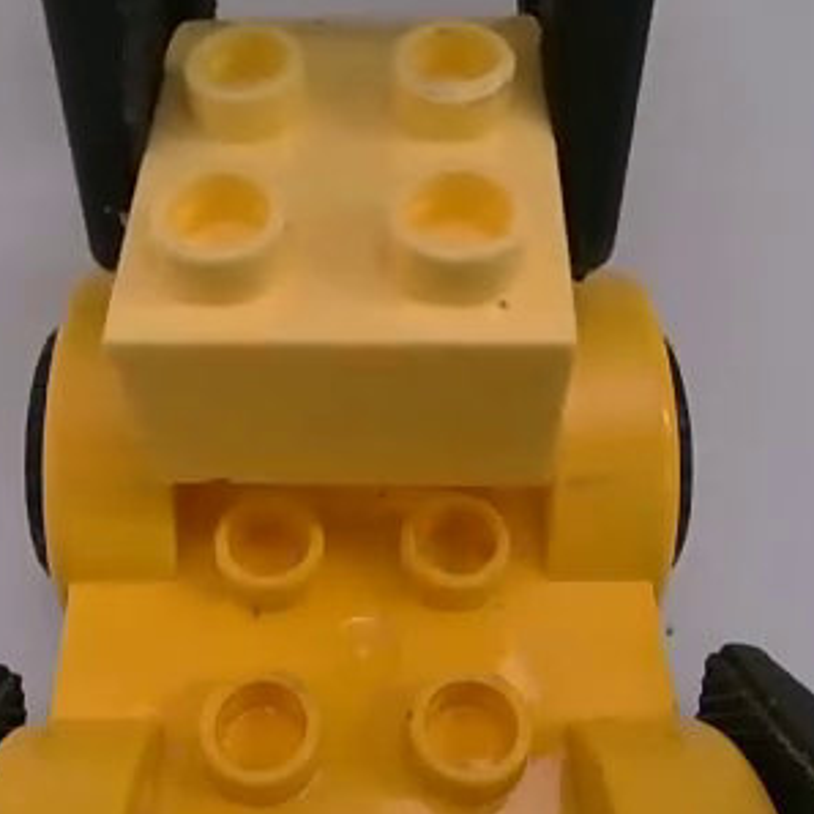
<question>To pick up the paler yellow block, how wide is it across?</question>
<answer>About 3.1 cm, judging by the image.</answer>
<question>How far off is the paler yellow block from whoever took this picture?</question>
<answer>The depth is 7.6 cm.</answer>
